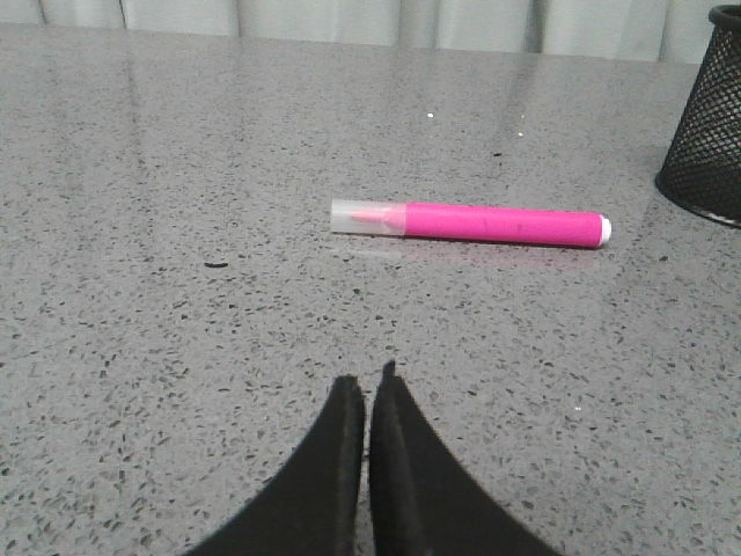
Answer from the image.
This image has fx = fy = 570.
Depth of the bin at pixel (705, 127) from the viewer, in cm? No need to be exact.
It's roughly 29 centimetres from the lens.
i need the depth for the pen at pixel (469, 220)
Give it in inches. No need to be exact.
10 inches from the camera.
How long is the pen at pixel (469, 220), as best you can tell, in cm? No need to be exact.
About 13 centimetres, I think.
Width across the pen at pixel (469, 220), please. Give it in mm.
16 millimetres, roughly.
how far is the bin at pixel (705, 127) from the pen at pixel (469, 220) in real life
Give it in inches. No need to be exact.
5 inches or so.
